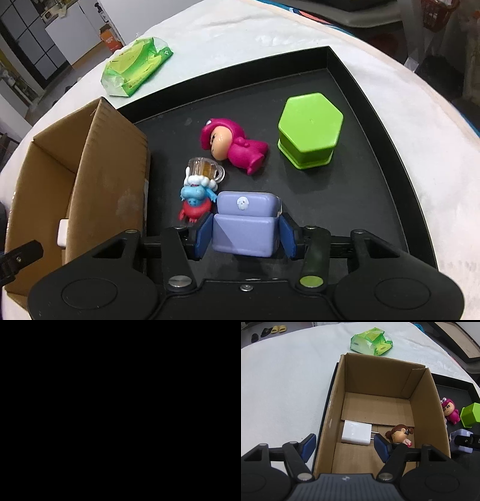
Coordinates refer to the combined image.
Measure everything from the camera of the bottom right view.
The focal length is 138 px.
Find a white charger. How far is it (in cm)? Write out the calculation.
Pixel: (357, 435)
Edges: (343, 431), (370, 435)
Apparent size = √((370 − 343)² + (435 − 431)²) = 27 px
True size ≈ 4.4 cm
Distance from the camera = focal length × true size ÷ apparent size = 138 × 4.4 ÷ 27 = 22.5 cm
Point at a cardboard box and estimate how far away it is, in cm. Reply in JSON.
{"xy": [430, 409], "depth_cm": 17.8}
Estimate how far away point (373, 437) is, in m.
0.215
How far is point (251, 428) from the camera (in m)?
0.241
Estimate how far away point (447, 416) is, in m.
0.241
